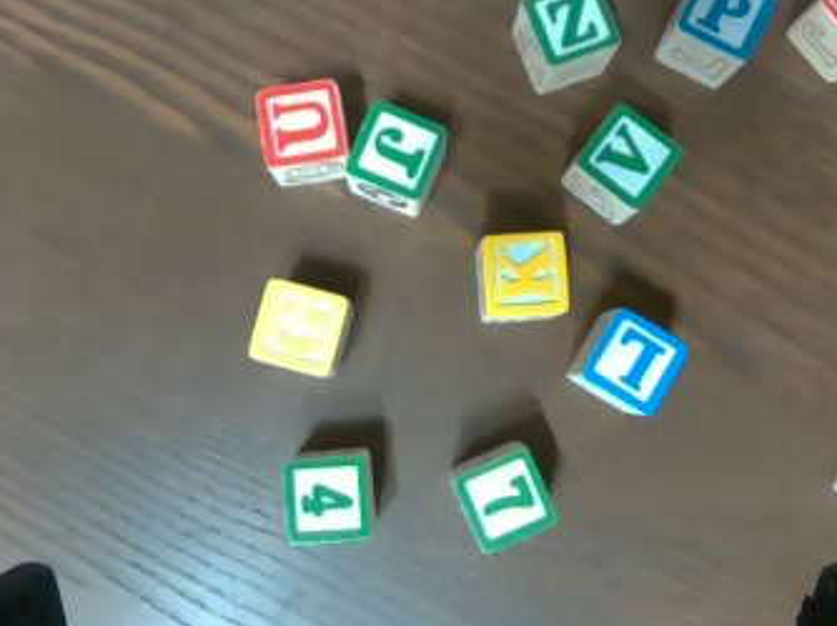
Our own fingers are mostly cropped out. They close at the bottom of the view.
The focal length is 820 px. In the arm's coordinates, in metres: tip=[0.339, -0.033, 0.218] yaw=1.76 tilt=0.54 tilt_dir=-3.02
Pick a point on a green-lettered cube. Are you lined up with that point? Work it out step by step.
Green-lettered cube: pixel (329, 487)
Where the gripper would land: (399, 461)
Gap right in the picture ≈ -0.026 m
Gap up in the picture ≈ -0.006 m
Picture right, in the arm's axes = (cos(yaw), sin(yaw)) = (cos(1.76), sin(1.76)) = (-0.188, 0.982)
Picture up, in the arm's axes = (-sin(yaw), cos(yaw)) = (-0.982, -0.188)
Move = gap right × picture right + gap up × picture up = -0.026 × (-0.188, 0.982) + (-0.006) × (-0.982, -0.188) = (0.011, -0.024) m
New position = tip + move = (0.339, -0.033) + (0.011, -0.024) = (0.350, -0.057) m
Length of the move = √(0.011² + (-0.024)²) = 0.026 m
Lined up (within 0.02 m)? 0.026 ≥ 0.02, so no
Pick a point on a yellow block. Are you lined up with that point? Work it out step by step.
Yellow block: pixel (301, 326)
Where the gripper would land: (399, 461)
Gap right in the picture ≈ -0.036 m
Gap up in the picture ≈ 0.051 m
Picture right, in the arm's axes = (cos(yaw), sin(yaw)) = (cos(1.76), sin(1.76)) = (-0.188, 0.982)
Picture up, in the arm's axes = (-sin(yaw), cos(yaw)) = (-0.982, -0.188)
Move = gap right × picture right + gap up × picture up = -0.036 × (-0.188, 0.982) + 0.051 × (-0.982, -0.188) = (-0.043, -0.045) m
New position = tip + move = (0.339, -0.033) + (-0.043, -0.045) = (0.296, -0.078) m
Length of the move = √((-0.043)² + (-0.045)²) = 0.062 m
Lined up (within 0.02 m)? 0.062 ≥ 0.02, so no
